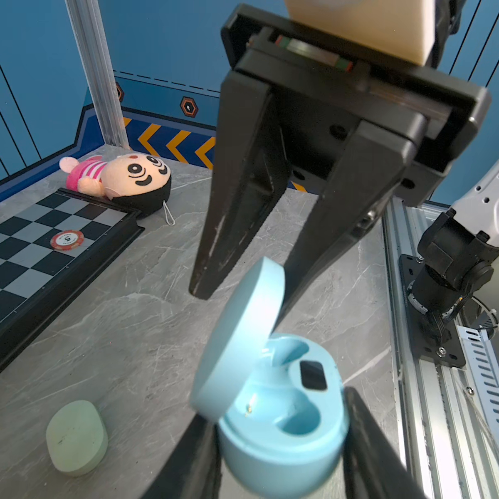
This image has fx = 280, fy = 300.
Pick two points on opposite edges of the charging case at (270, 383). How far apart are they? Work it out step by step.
Actual size ≈ 4.2 cm
Edge pixels: (207, 419), (328, 352)
Size in the image = √((328 − 207)² + (419 − 352)²) = 138 px
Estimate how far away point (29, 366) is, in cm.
31.5
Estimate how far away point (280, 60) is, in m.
0.10
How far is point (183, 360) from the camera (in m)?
0.34
